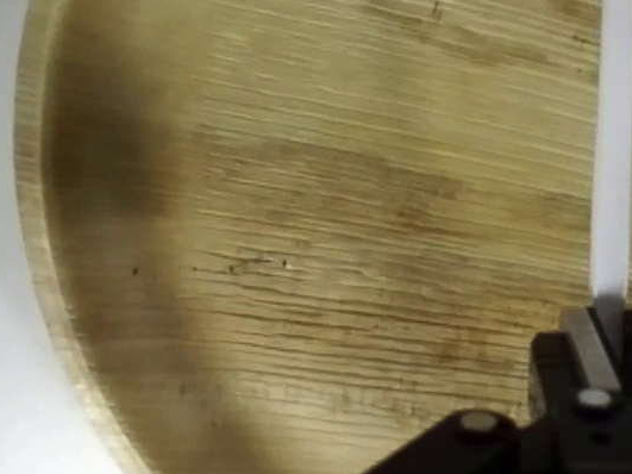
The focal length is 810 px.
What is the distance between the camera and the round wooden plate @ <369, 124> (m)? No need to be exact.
0.21 m
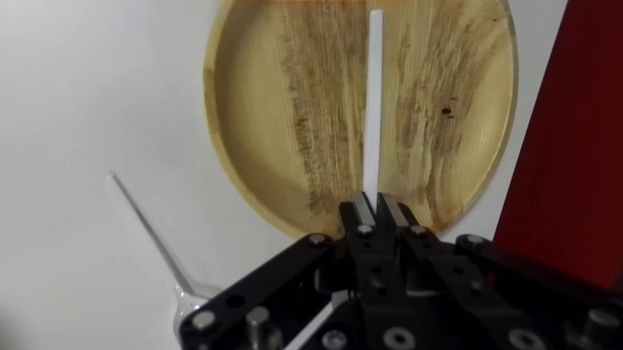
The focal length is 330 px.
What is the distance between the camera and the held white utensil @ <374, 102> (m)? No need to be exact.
0.16 m
